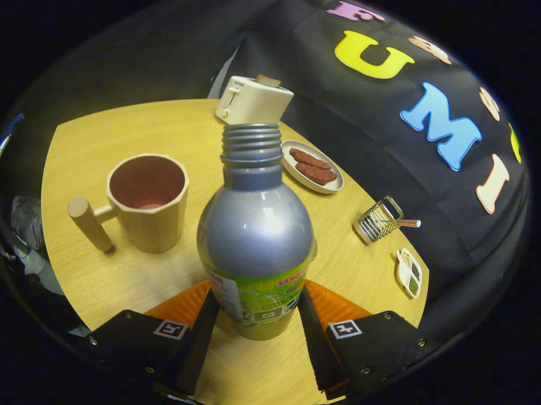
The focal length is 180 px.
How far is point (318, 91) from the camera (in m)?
0.571
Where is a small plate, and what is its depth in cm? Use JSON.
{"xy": [335, 184], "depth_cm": 43.9}
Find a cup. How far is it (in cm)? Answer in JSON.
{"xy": [147, 180], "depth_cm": 19.6}
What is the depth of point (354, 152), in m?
0.606
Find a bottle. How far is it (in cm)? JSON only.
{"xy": [255, 232], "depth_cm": 7.5}
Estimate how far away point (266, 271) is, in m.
0.077
